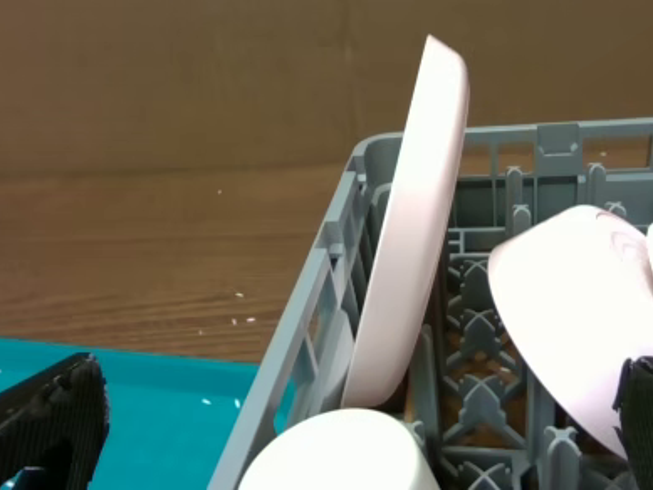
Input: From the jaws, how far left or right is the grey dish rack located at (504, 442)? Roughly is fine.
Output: 7 cm right.
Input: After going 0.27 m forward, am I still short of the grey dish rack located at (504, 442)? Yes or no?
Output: No.
